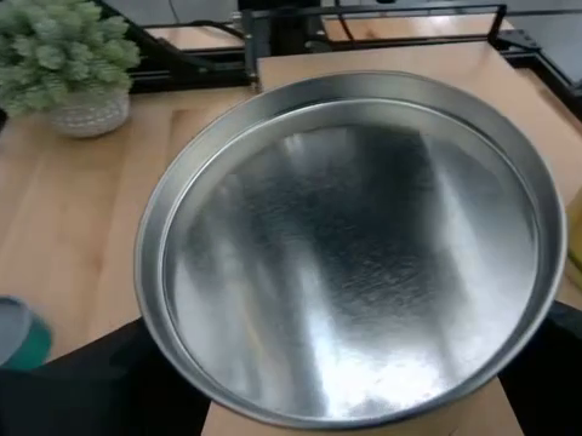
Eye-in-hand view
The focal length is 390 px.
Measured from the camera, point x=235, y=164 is 0.123 m away.
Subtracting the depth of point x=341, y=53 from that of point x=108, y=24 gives 0.115 m.
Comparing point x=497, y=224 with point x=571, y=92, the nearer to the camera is point x=497, y=224.
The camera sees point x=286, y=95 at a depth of 0.124 m.
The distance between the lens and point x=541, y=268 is 0.080 m.
